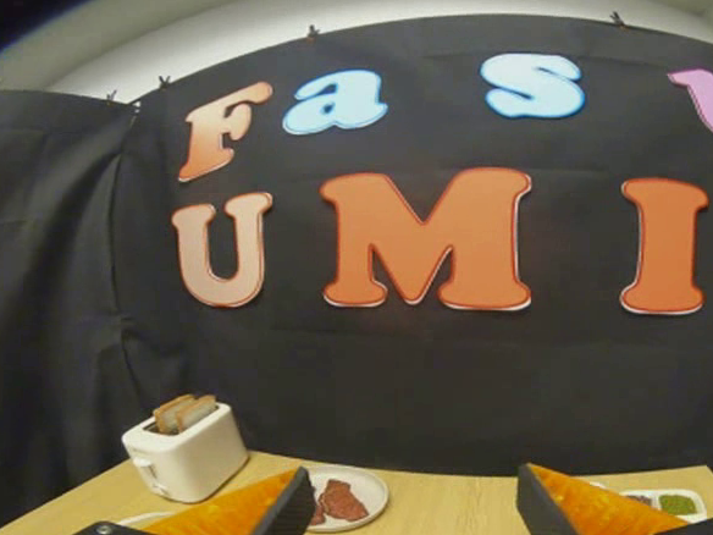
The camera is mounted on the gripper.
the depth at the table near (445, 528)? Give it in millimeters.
Around 473 millimeters.
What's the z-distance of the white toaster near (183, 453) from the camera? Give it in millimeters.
Close to 522 millimeters.
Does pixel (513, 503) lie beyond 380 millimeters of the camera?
Yes
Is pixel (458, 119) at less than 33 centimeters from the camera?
No
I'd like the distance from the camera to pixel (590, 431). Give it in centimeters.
Roughly 58.6 centimeters.
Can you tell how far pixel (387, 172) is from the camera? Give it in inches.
That's 29.4 inches.
